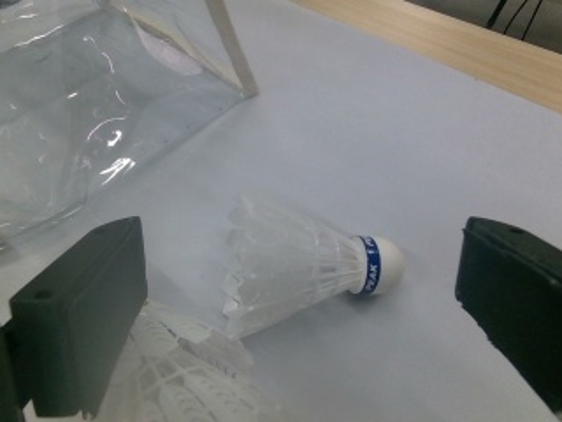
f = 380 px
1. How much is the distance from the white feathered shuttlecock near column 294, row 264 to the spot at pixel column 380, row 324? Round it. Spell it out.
six centimetres
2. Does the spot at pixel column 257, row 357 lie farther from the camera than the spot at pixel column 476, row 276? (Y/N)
Y
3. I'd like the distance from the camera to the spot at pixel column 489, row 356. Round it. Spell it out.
sixteen centimetres
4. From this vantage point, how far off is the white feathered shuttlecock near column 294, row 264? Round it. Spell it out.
fourteen centimetres
